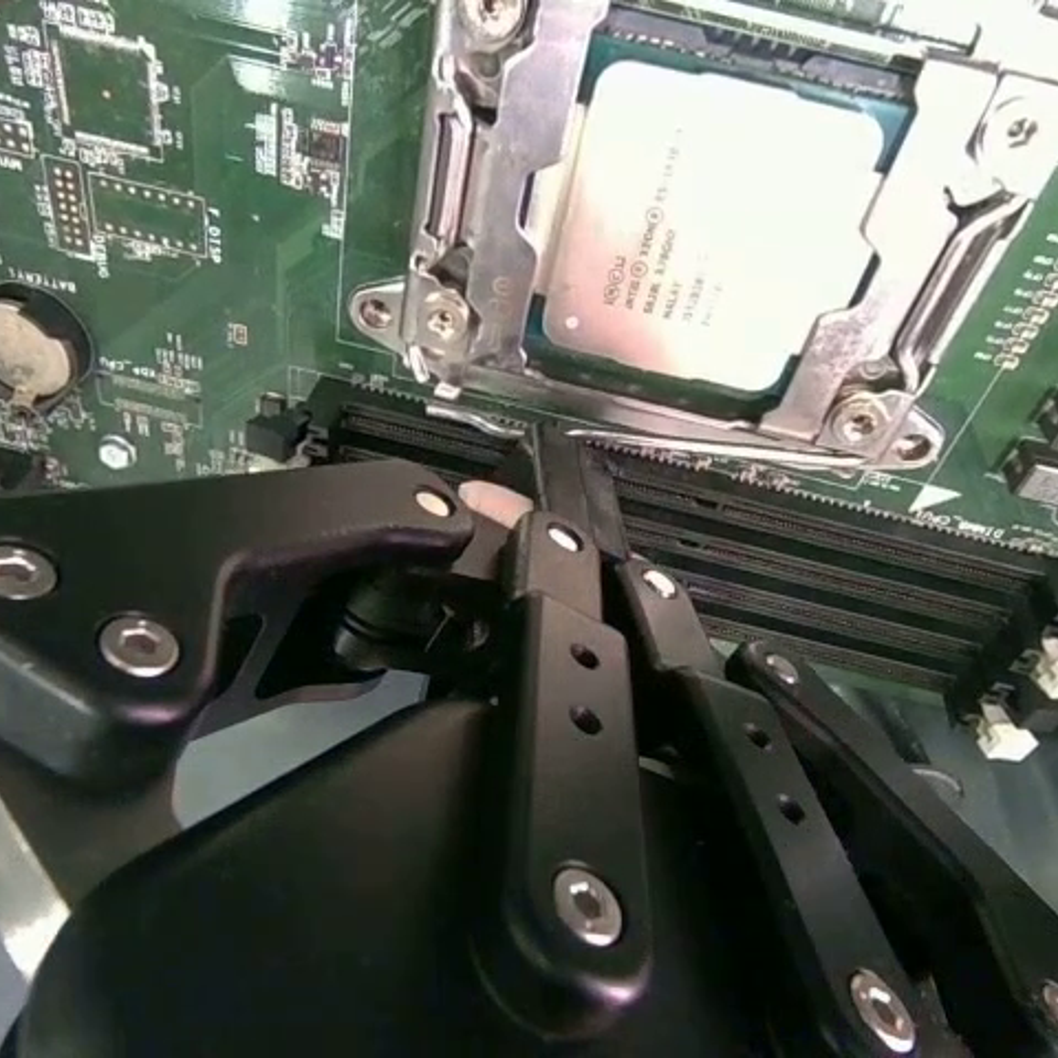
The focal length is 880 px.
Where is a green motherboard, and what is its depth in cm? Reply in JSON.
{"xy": [192, 133], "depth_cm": 13.7}
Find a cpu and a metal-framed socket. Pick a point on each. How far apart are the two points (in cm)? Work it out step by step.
Cpu: at (717, 210), depth ≈ 12.2 cm
Metal-framed socket: at (457, 199), depth ≈ 13.0 cm
Difference across the image ≈ 3.7 cm
Depth difference = 13.0 − 12.2 = 0.8 cm
Straight-line distance = √(difference across the image² + depth difference²) = √(3.7² + 0.8²) = 3.8 cm
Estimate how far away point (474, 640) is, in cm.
11.0
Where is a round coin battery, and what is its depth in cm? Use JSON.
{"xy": [20, 344], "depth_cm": 16.2}
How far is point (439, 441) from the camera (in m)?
0.162
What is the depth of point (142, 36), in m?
0.128
